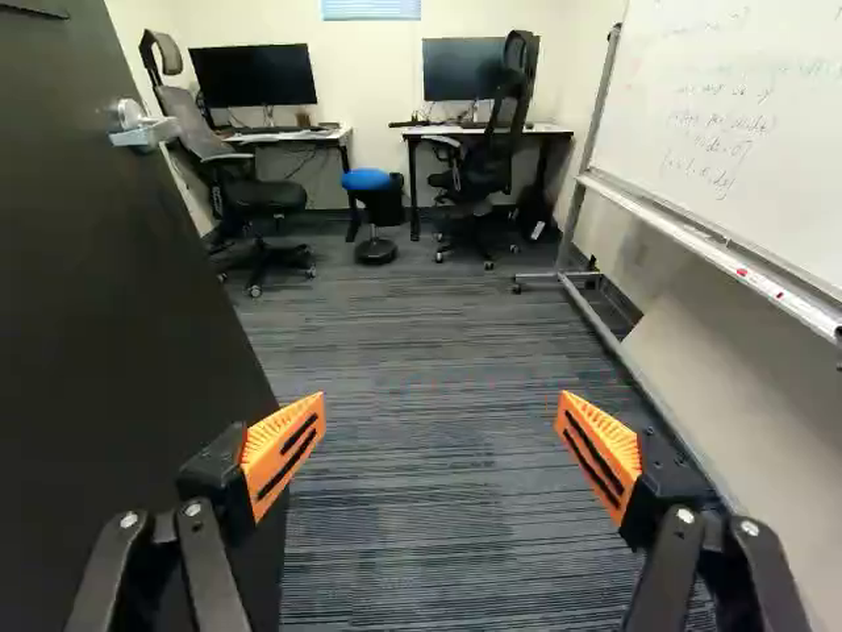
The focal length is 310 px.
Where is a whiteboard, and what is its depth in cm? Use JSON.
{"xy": [720, 124], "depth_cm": 84.6}
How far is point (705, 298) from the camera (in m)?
1.084
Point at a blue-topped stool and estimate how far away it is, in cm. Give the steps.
Position in the image: (375, 187)
Edge pixels: (372, 169), (372, 263)
Apparent span = 263 - 169 = 94 px
True span ≈ 61.5 cm
Distance = focal length * true span / apparent span = 310 * 61.5 / 94 = 202.8 cm
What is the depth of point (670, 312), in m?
1.236
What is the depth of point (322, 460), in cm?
111.0
